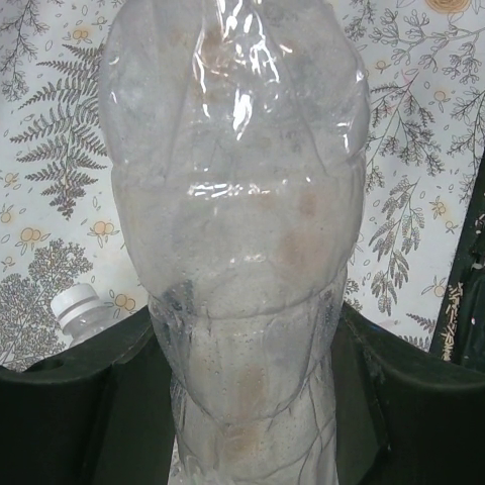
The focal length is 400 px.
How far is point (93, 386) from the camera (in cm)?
6.9
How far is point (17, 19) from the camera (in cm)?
35.0
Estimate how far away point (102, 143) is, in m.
0.327
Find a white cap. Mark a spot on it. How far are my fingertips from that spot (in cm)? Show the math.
Where the fingertips would meet: at (254, 294), depth ≈ 14.9 cm
White cap: at (74, 302), depth ≈ 25.9 cm
Forward = object depth - fingertip depth = 25.9 - 14.9 = 11.0 cm
Right of the fingertips ≈ -11.9 cm
Down from the fingertips ≈ 1.9 cm
Total distance = √(forward² + right² + down²) = √(11.0² + (-11.9)² + 1.9²) = 16.3 cm
